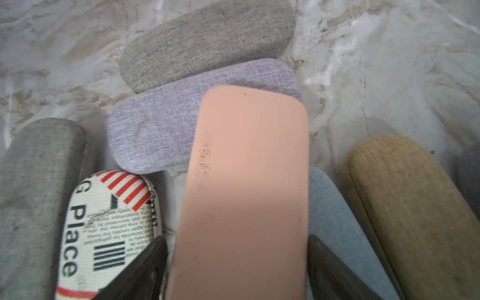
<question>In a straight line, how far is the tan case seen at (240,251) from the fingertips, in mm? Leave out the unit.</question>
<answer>19</answer>
